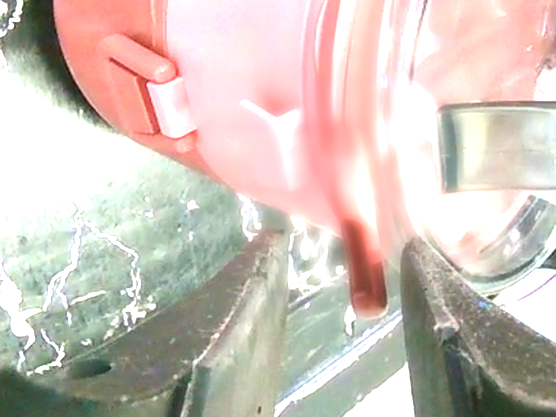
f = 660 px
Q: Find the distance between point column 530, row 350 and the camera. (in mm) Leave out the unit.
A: 78
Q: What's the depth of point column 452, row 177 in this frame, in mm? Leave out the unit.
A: 172
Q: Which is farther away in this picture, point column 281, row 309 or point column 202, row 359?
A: point column 281, row 309
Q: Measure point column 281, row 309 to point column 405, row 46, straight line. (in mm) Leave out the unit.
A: 66
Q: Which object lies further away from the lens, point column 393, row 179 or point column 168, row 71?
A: point column 168, row 71
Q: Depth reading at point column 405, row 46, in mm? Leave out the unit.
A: 149
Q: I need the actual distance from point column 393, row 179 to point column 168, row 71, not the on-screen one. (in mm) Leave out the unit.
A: 80
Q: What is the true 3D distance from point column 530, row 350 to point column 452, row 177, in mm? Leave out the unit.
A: 98
